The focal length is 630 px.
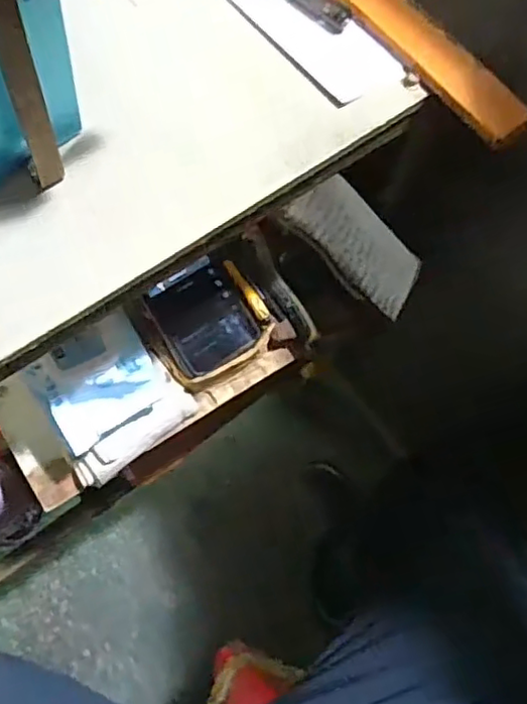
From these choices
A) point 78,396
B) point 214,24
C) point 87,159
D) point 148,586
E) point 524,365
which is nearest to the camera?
point 87,159

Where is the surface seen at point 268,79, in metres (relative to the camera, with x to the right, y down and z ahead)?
(0.002, -0.182, 0.431)

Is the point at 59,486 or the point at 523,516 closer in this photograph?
the point at 59,486

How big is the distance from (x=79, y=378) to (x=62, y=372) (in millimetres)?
14

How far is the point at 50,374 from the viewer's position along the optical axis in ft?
1.637

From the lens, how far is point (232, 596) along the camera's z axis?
1.107m

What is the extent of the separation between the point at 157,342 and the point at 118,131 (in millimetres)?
217

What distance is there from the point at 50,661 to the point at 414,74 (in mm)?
988

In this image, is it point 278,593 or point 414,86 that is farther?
point 278,593

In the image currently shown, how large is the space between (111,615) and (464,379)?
69.6cm

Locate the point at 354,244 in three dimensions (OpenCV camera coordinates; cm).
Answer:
(8.5, -10.2, 62.0)

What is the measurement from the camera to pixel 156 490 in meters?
1.120

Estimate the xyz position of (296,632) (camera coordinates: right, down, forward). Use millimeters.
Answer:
(55, 488, 1094)

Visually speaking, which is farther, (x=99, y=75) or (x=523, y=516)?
(x=523, y=516)

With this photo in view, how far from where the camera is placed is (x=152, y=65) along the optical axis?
17.11 inches

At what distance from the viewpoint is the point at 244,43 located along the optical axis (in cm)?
44.1

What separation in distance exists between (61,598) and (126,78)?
0.882 metres

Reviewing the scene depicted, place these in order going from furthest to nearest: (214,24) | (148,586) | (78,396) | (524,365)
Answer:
(148,586), (524,365), (78,396), (214,24)

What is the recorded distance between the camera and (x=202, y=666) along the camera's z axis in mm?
1063

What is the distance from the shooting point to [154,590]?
3.540ft

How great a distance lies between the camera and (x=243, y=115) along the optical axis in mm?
421

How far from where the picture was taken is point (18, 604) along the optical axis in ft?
3.356

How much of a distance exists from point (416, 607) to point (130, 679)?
0.515m
